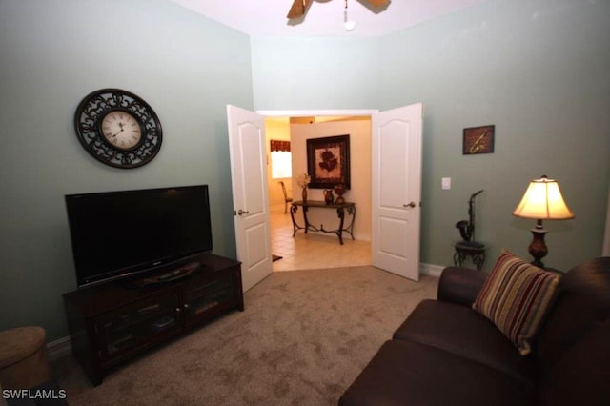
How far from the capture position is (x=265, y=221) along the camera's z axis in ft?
11.3

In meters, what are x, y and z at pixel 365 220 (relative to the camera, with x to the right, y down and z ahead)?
(1.09, 0.32, 5.06)

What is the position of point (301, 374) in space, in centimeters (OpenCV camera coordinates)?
(-2, 112, 183)

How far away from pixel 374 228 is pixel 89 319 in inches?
116

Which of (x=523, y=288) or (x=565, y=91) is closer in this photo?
(x=523, y=288)

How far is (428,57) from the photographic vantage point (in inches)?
124

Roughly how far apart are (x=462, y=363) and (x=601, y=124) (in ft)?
8.46

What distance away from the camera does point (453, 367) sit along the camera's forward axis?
1228 mm

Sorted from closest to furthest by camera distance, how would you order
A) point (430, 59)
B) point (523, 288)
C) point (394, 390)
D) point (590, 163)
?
1. point (394, 390)
2. point (523, 288)
3. point (590, 163)
4. point (430, 59)

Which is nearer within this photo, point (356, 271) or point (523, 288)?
point (523, 288)

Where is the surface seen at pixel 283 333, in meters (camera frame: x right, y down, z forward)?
(-0.18, 1.07, 2.29)

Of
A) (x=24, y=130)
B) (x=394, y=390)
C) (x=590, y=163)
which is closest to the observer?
(x=394, y=390)

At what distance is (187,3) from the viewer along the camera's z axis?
2674mm

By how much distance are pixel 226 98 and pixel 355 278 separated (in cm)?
257

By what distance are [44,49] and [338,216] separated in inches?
165

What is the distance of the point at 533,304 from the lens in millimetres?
1349

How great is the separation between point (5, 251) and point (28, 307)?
17.0 inches

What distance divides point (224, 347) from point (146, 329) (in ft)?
1.91

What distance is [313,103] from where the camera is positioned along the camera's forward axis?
3488mm

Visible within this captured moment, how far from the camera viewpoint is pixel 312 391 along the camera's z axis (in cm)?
169

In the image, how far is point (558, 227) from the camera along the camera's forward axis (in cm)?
266

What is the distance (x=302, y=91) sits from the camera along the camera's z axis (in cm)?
346

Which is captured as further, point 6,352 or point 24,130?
point 24,130
